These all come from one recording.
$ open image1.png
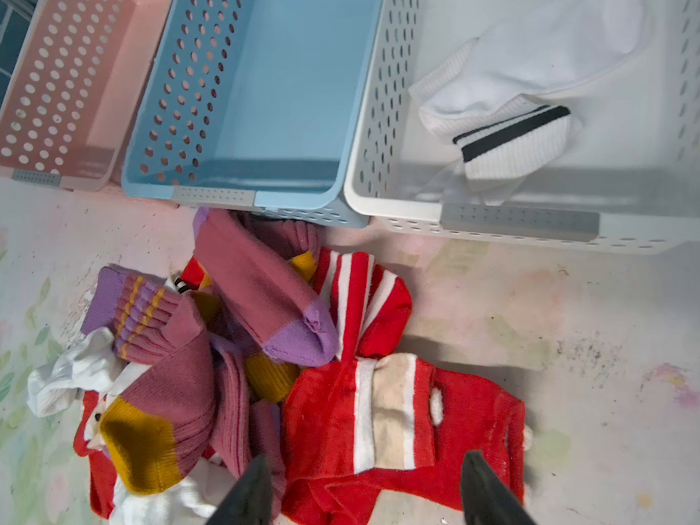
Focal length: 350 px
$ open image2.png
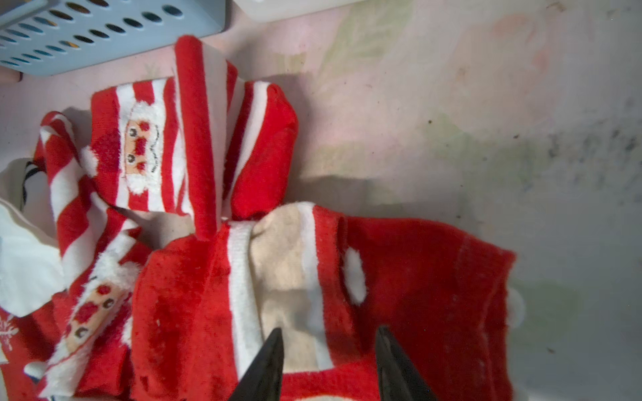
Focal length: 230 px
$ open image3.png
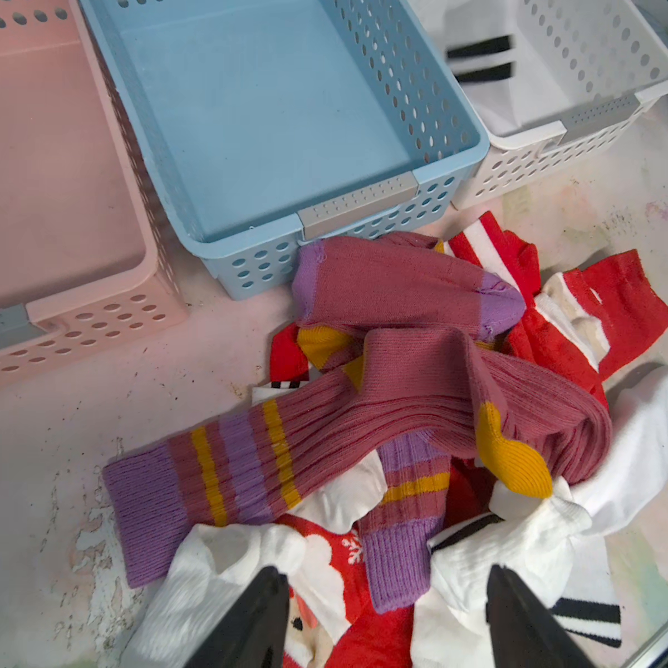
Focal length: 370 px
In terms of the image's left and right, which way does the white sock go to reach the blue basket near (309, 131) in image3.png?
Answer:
left
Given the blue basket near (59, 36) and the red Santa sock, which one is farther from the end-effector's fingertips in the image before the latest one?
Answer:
blue basket
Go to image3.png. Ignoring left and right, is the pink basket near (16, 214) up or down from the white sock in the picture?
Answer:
up
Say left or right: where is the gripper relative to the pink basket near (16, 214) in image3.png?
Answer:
right
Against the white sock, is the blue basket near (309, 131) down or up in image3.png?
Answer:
up
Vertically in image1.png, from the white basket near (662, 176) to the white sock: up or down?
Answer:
up
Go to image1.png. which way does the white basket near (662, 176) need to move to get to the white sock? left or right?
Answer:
left
